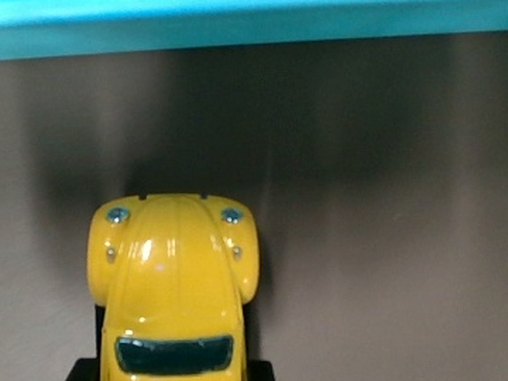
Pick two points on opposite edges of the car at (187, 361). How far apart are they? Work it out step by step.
Real span: about 3.5 cm
Endpoints: (100, 361), (246, 361)
Apparent span = 246 - 100 = 146 px
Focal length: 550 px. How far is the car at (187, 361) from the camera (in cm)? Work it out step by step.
Depth = focal length * real span / apparent span = 550 * 3.5 / 146 = 13.2 cm
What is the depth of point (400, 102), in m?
0.175
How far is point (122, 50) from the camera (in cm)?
16.2
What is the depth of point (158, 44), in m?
0.154
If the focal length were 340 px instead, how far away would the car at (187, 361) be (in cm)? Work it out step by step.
Depth = focal length * real span / apparent span = 340 * 3.5 / 146 = 8.2 cm
